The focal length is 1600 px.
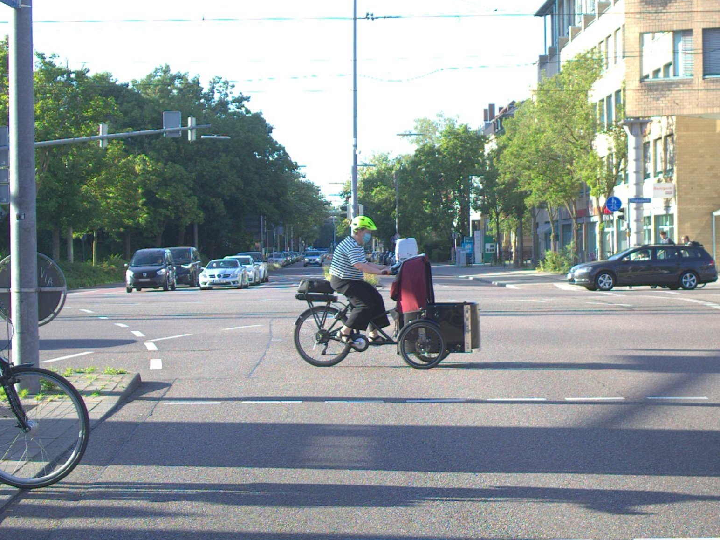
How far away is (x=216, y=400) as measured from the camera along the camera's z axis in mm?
14214

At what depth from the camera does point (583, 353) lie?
18.4 meters

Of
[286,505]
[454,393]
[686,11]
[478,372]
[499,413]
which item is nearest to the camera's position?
[286,505]

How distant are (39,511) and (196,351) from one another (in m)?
11.3

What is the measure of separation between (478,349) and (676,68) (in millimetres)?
62486

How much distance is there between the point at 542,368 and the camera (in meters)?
16.8

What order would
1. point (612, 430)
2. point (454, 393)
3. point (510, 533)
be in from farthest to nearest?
1. point (454, 393)
2. point (612, 430)
3. point (510, 533)

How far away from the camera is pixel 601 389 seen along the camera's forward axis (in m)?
14.8

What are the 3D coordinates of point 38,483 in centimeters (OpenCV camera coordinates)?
(-187, 123, 931)

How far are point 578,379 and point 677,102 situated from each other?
52.6 metres

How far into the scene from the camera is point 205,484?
9.68 meters

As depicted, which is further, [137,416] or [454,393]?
[454,393]

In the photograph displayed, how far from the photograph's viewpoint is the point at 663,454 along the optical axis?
10.7 meters

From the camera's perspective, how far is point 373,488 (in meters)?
9.38

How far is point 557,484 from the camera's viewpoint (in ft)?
31.1

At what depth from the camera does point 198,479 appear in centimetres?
987

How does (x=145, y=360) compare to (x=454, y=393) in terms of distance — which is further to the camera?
(x=145, y=360)

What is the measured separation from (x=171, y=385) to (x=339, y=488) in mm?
6664

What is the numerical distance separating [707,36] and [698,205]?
41.1ft

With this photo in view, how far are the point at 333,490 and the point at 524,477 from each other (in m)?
1.21

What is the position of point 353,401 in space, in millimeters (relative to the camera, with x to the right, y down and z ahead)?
(-63, 1146, 13999)

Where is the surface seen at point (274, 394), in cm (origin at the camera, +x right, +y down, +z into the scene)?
(-78, 113, 1465)

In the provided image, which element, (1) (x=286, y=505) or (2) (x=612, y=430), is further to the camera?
(2) (x=612, y=430)
